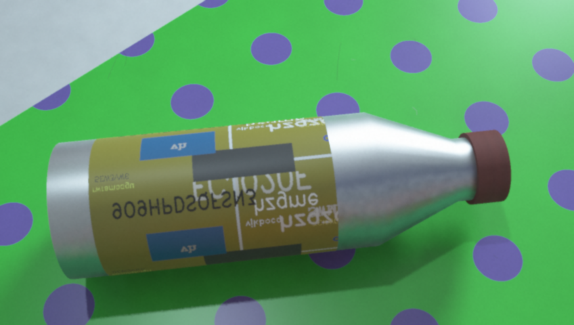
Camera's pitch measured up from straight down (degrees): 30 degrees
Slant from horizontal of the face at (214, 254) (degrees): 83 degrees
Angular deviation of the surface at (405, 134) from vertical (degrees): 60 degrees
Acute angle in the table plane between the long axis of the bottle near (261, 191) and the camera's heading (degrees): 84 degrees
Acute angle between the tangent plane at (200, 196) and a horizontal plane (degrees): 29 degrees
